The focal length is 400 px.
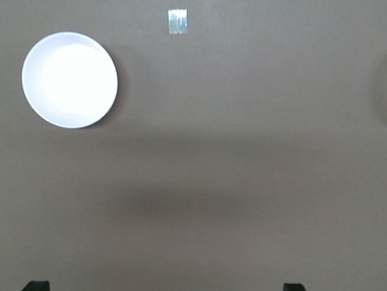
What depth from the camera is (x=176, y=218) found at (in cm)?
58.1

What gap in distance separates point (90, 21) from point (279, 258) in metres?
0.44

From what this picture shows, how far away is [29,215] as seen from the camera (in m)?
0.58

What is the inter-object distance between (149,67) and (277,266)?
35.1cm

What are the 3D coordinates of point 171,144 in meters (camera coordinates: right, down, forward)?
(-0.031, -0.002, 0.558)

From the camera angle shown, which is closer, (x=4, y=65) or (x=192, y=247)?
(x=4, y=65)

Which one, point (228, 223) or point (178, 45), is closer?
point (178, 45)

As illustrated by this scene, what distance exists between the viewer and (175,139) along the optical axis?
55.7 centimetres

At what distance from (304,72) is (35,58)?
358 mm

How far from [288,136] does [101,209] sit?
0.29 m

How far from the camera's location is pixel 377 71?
0.54 meters

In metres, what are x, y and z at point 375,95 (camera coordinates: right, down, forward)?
(0.255, -0.069, 0.548)

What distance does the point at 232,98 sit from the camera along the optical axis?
545mm

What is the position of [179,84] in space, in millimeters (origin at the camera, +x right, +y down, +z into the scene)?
(-19, -84, 540)

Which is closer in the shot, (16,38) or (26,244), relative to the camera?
(16,38)

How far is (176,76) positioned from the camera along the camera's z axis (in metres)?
0.54

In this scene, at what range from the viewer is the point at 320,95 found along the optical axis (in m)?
0.55

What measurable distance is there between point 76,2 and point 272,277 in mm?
485

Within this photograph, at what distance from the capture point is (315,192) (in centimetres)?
57.6

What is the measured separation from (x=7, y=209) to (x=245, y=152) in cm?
35.7

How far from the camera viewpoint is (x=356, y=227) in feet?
1.93
